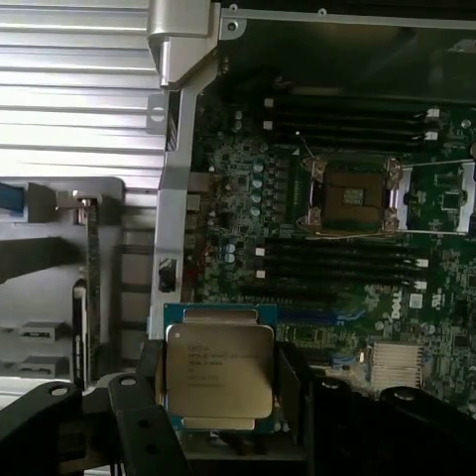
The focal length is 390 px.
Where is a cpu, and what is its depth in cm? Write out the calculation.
Location: (219, 370)
Endpoints: (218, 431), (220, 306)
Size in pixels = √((220 − 218)² + (431 − 306)²) = 125 px
Actual size ≈ 4.6 cm
Distance = focal length × actual size / size in pixels = 390 × 4.6 / 125 = 14.4 cm
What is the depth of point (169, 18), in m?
0.221
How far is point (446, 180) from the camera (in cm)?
36.5
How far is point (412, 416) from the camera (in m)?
0.091
